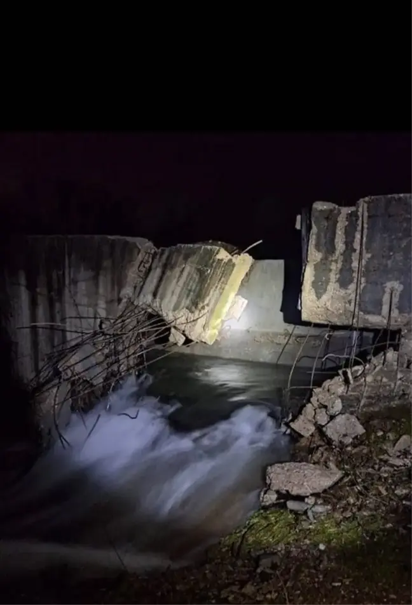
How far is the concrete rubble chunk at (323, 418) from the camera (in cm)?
608.6
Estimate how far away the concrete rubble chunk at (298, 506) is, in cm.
490.6
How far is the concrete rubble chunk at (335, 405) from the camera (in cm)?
612.1
